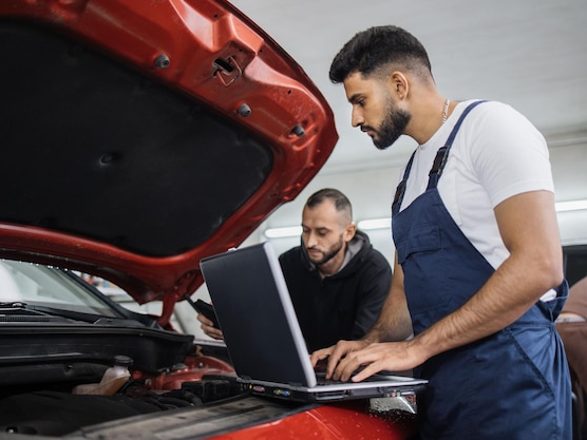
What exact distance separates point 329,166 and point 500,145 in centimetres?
637

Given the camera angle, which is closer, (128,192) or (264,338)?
(264,338)

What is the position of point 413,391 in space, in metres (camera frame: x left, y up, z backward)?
(-0.27, -0.39, -1.30)

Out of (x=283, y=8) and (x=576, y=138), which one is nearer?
(x=283, y=8)

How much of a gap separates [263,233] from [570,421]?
7000 millimetres

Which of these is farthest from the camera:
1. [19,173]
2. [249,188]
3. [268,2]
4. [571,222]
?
[571,222]

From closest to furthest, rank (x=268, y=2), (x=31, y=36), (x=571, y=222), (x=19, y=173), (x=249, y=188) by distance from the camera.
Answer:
(x=31, y=36) → (x=19, y=173) → (x=249, y=188) → (x=268, y=2) → (x=571, y=222)

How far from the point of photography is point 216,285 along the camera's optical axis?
4.53 ft

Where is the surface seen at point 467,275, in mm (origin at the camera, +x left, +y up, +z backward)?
(-402, -129, -1342)

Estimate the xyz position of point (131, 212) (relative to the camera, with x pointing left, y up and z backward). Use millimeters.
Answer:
(501, 23, -1798)

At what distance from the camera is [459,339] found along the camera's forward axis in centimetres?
125

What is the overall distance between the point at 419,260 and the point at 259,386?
492 millimetres

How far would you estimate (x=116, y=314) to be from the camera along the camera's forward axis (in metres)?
2.16

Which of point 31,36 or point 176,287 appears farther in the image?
point 176,287

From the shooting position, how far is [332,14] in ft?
12.7

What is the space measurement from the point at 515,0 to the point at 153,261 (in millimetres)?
2997

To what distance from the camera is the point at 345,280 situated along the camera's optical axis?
2812 millimetres

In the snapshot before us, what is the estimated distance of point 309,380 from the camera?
117 centimetres

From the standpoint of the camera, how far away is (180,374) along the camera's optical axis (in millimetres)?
2013

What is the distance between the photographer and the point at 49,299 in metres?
2.04

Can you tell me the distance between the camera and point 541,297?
4.14 feet

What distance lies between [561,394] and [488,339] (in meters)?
0.22

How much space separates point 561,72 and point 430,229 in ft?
13.9
